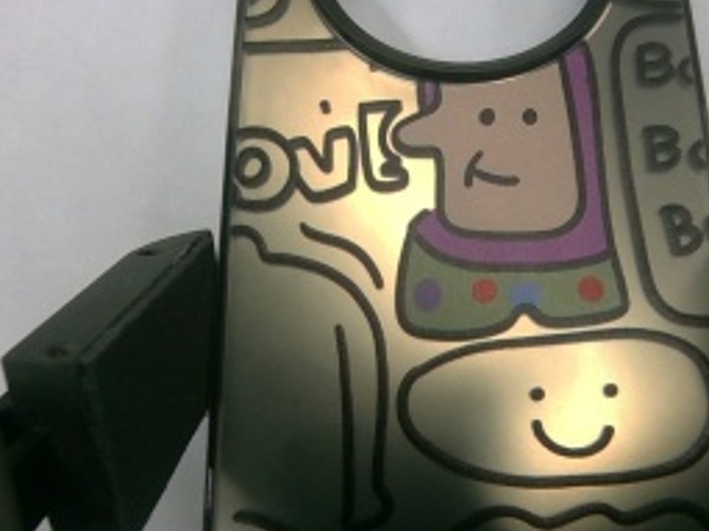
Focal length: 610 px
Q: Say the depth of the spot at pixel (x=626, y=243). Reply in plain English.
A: From the viewpoint of this photo, the spot at pixel (x=626, y=243) is 78 mm away.
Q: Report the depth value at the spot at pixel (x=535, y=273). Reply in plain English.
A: From the lens, the spot at pixel (x=535, y=273) is about 79 mm away.
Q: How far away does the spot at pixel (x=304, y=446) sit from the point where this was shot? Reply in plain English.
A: Seen from the camera, the spot at pixel (x=304, y=446) lies at a depth of 79 mm.
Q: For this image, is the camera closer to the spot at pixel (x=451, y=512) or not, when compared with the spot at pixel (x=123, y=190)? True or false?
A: True
